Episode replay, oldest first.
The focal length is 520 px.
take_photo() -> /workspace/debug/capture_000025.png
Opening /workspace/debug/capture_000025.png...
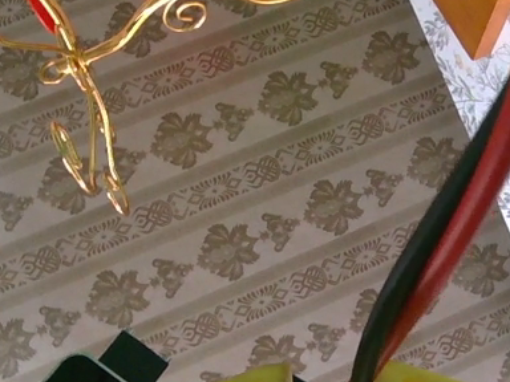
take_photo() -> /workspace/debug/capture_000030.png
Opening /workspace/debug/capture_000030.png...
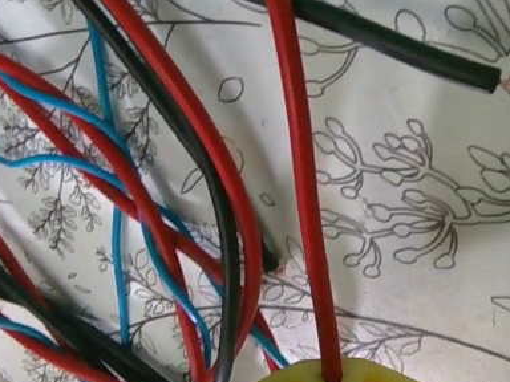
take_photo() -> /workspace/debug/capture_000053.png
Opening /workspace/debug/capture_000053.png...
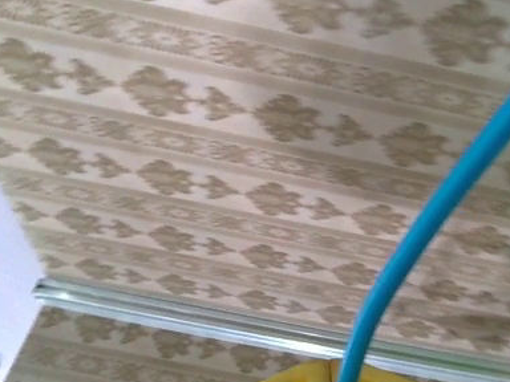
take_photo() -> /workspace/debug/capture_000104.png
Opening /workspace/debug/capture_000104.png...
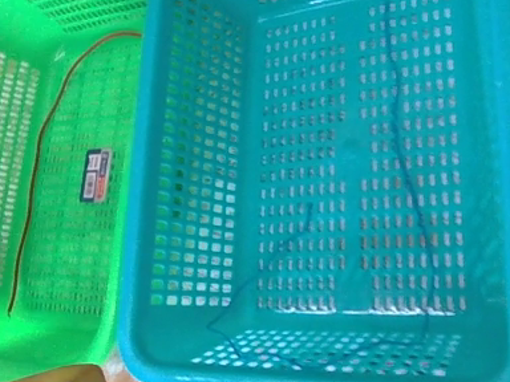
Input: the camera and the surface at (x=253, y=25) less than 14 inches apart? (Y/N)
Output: N
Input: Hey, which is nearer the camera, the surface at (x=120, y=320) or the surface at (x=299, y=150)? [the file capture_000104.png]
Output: the surface at (x=120, y=320)
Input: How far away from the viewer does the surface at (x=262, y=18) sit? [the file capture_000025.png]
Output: 24.7 inches
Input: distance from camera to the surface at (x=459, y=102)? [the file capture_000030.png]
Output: 3.0 inches
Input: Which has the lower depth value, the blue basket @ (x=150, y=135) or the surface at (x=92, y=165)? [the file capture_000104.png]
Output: the blue basket @ (x=150, y=135)
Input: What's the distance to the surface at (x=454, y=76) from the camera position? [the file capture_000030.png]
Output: 2.5 inches
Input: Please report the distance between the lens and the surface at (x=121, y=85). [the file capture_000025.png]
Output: 24.7 inches
